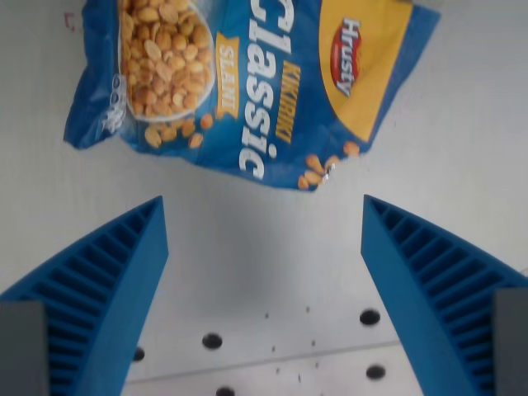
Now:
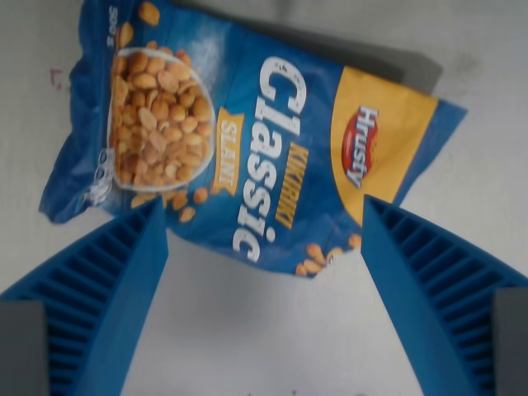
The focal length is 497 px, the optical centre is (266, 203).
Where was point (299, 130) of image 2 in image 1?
[290, 48]
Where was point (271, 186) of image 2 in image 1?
[269, 106]
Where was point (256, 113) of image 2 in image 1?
[250, 35]
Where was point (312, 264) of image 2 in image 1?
[312, 175]
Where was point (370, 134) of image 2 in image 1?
[355, 44]
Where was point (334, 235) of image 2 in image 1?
[330, 144]
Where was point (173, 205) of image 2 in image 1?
[183, 132]
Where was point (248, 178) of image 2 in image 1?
[248, 100]
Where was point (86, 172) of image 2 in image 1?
[102, 97]
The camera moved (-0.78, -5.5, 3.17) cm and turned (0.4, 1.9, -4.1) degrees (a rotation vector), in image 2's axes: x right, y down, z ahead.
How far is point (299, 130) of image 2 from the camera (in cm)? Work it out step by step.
In image 1: (290, 48)
Lens distortion: small
Without the rotation = (290, 48) rotated by (-0.4, -1.9, 4.1) degrees = (284, 54)
Disparity in y = 54 - 130 = -76 px
Pixels from centre = 54 - 203 = -149 px
Depth = (focal length · move down - pixels from centre · move ahead) / disparity = (497 · (-5.5) - (-149) · 3.17) / (-76) = (-2733.5 - (-472.33)) / (-76) = -2261.17 / (-76) = 29.8 cm
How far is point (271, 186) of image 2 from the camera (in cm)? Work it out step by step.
In image 1: (269, 106)
Lens distortion: small
Without the rotation = (269, 106) rotated by (-0.4, -1.9, 4.1) degrees = (259, 109)
Disparity in y = 109 - 186 = -77 px
Pixels from centre = 109 - 203 = -94 px
Depth = (focal length · move down - pixels from centre · move ahead) / disparity = (497 · (-5.5) - (-94) · 3.17) / (-77) = (-2733.5 - (-297.98)) / (-77) = -2435.52 / (-77) = 31.6 cm
